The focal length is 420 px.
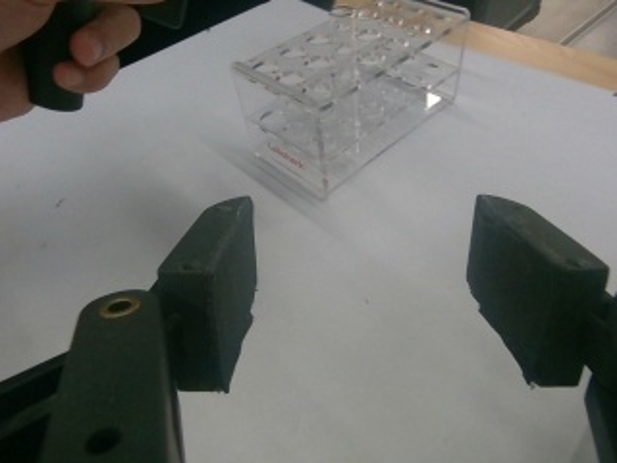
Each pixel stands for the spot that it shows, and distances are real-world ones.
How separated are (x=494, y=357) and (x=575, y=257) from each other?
14.7cm

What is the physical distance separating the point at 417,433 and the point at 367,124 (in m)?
0.189

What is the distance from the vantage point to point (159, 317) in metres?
0.070

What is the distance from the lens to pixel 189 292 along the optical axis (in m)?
0.075

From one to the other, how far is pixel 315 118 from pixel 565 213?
0.168 m

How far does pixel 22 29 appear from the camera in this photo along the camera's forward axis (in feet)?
0.579

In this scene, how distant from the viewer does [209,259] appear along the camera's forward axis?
3.04 inches

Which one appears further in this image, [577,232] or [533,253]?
[577,232]

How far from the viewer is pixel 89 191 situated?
315mm

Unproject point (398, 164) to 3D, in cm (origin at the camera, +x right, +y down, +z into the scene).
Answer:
(6.5, -4.8, 30.0)

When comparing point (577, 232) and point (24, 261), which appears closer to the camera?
point (577, 232)

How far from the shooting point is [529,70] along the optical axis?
365 mm

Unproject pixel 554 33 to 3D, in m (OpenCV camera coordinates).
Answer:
(1.109, -0.892, 1.813)

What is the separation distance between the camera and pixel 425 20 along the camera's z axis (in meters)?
0.293

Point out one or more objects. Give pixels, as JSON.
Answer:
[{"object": "clear rack", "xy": [349, 91]}]

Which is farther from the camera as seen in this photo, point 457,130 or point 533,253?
point 457,130

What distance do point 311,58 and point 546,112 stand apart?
0.639 feet

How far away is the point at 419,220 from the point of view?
0.866ft
